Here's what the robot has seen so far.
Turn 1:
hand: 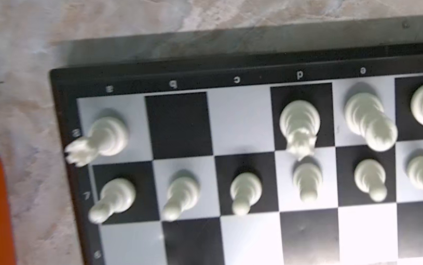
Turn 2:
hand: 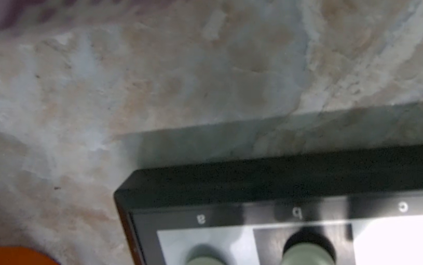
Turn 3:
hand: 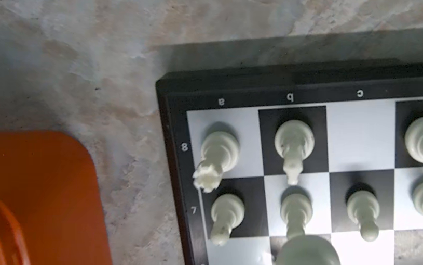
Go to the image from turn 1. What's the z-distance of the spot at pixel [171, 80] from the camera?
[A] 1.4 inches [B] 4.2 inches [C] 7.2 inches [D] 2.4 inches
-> C
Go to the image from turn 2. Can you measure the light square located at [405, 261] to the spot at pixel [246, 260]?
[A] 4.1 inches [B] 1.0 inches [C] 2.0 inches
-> C
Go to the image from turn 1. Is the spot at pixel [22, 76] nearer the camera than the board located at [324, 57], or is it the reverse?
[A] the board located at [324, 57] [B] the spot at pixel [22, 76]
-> A
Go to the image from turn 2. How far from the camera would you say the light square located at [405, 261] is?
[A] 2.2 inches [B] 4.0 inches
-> B
